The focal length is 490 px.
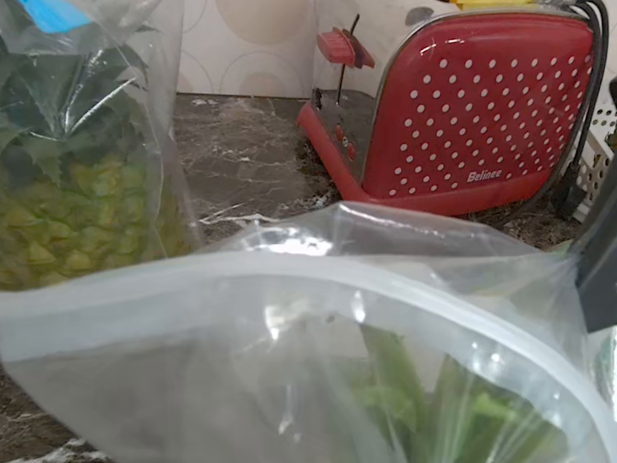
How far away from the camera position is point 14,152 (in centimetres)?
25.1

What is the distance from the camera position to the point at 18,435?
1.121ft

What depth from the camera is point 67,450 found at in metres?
0.335

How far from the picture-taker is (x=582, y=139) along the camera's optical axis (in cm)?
48.2

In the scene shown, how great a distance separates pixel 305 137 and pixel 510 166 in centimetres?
23.5

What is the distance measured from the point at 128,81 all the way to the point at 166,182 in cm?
6.4

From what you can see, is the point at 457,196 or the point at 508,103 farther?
the point at 457,196

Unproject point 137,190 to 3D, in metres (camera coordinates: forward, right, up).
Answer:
(0.287, -0.085, 0.019)

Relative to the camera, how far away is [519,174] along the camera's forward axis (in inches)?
19.81

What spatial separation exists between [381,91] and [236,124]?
0.755ft

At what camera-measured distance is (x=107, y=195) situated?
28.5 centimetres

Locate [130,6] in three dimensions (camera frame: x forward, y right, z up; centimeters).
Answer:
(23.4, -7.0, 8.8)

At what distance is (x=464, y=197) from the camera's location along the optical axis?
488mm

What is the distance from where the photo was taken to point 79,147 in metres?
0.253

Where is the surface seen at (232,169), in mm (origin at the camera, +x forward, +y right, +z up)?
(537, -71, 58)

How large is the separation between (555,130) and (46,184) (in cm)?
43.9

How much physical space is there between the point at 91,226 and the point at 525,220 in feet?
1.368

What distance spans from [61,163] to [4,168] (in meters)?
0.023

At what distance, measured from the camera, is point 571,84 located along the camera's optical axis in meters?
0.443
